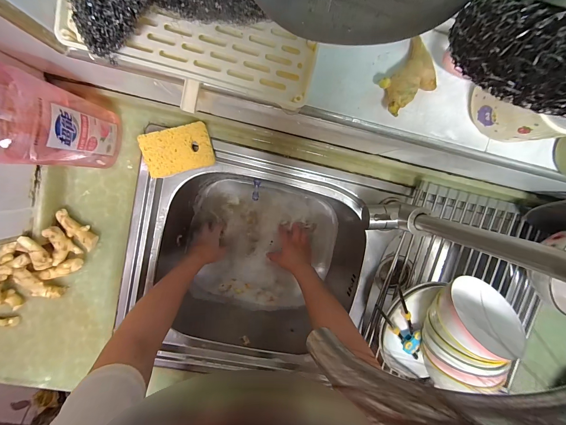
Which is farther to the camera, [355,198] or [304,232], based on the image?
[304,232]

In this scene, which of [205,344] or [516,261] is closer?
[516,261]

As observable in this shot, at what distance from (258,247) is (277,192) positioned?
0.15m

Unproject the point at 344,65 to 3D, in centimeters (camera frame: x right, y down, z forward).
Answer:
(6.3, -15.2, 26.3)

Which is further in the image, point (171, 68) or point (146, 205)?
point (146, 205)

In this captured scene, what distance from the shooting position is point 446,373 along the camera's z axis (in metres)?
0.41

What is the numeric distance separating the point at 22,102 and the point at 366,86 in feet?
1.13

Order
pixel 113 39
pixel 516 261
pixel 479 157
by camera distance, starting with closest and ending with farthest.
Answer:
1. pixel 113 39
2. pixel 516 261
3. pixel 479 157

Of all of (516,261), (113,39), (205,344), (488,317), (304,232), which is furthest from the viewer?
(304,232)

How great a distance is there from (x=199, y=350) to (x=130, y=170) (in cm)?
36.2

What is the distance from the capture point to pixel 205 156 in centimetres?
42.0

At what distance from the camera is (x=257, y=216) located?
2.126ft

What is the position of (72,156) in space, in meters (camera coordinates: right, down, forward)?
(-0.270, -0.071, 0.327)

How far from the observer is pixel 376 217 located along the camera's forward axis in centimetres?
40.4

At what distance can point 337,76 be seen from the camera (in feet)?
0.87

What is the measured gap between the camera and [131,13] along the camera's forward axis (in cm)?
18.8

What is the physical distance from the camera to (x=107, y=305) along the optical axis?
0.45m

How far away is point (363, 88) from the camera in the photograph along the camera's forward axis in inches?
10.74

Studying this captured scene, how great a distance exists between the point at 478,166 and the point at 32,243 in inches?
28.14

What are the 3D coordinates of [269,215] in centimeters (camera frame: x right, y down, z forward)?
(-3.5, 0.7, 64.9)

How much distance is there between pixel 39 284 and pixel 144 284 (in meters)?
0.15

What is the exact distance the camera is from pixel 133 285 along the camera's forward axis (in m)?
0.46

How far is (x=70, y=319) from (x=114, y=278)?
0.358ft
